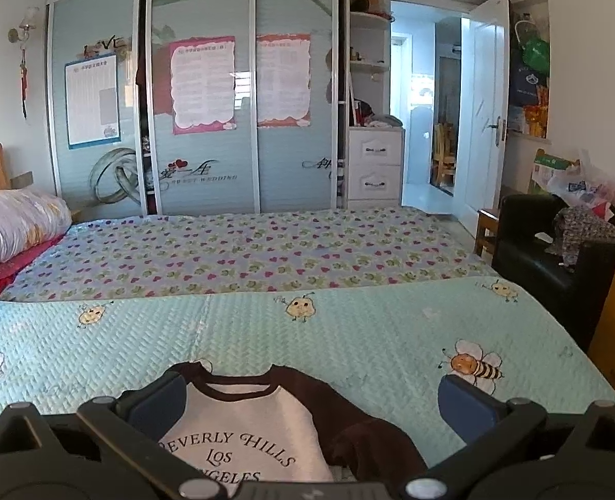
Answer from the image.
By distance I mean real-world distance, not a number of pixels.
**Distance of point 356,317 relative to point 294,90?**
68 in

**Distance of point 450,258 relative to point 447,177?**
104 in

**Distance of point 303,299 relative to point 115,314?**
19 in

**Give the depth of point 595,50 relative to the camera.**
56 in

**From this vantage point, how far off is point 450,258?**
46 in

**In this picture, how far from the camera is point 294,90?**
86 in

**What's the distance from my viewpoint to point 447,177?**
140 in

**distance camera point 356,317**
35 in

